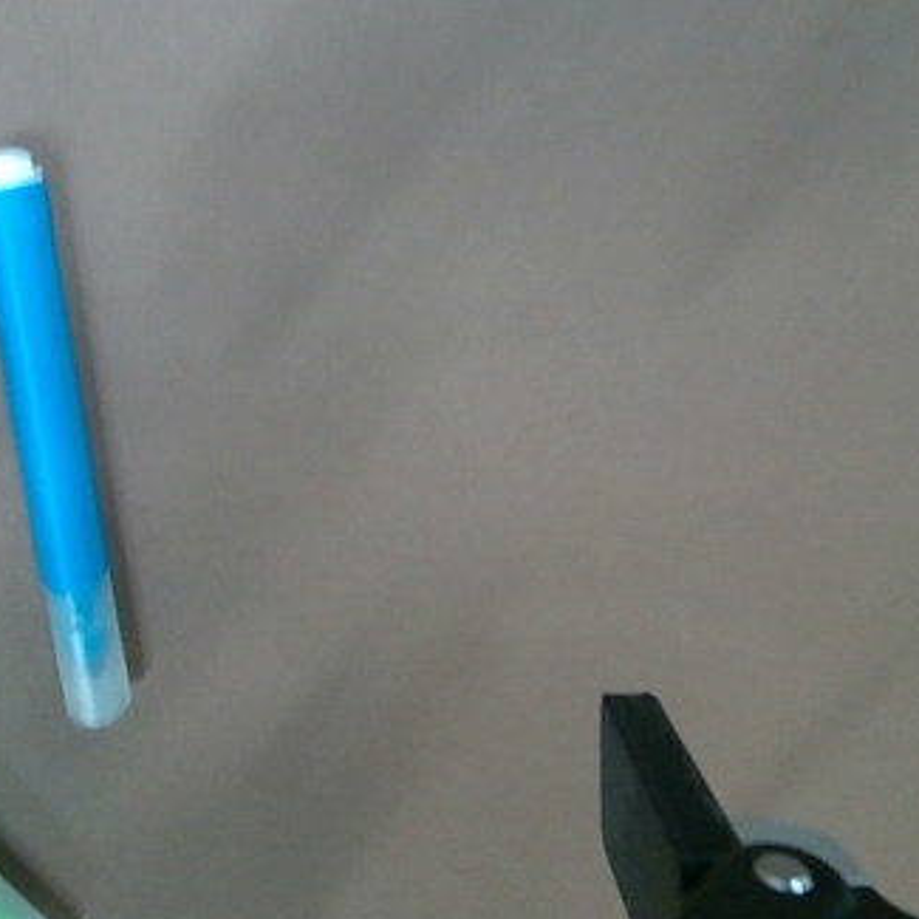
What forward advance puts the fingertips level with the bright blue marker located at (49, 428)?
73 millimeters
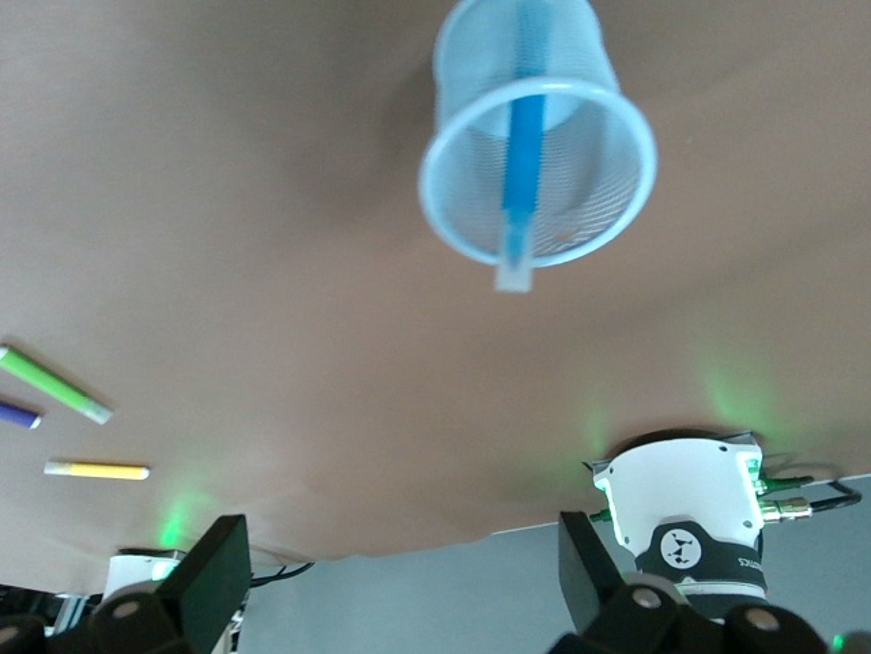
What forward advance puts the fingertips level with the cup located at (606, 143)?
85 millimeters
